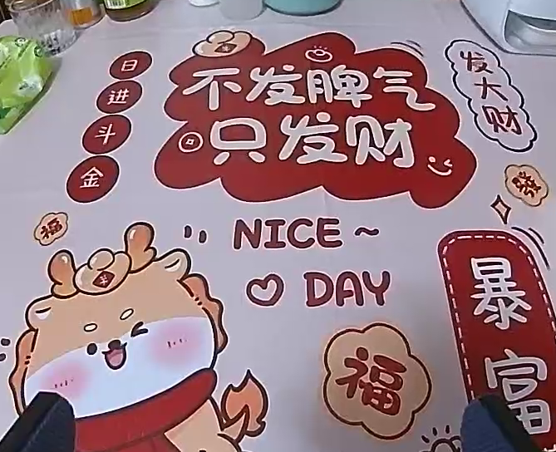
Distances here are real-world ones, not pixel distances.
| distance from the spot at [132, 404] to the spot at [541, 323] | 33.5 cm |
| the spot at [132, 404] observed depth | 35.0 cm |
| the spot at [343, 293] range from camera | 40.7 cm |
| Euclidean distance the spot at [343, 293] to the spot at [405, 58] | 35.8 cm |
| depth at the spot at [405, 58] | 61.6 cm |
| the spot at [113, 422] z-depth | 34.0 cm |
